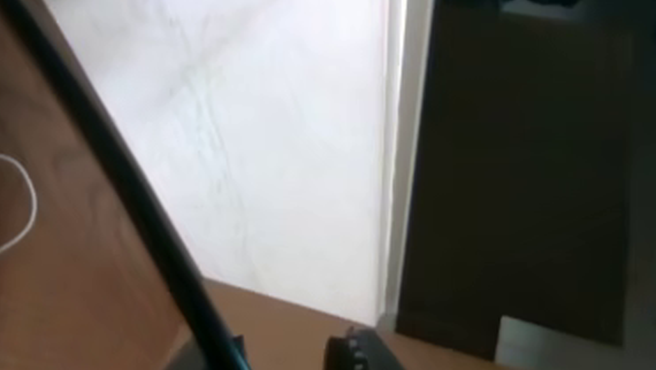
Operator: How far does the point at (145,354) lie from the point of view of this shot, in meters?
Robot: Looks like 0.996 m.
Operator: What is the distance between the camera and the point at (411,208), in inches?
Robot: That's 31.1 in.
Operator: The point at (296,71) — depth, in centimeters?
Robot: 53.5 cm or so.
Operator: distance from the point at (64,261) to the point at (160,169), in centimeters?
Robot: I'd say 18.2 cm.
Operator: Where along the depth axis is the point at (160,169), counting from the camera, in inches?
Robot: 31.7 in from the camera.
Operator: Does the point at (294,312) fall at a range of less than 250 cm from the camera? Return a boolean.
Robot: True
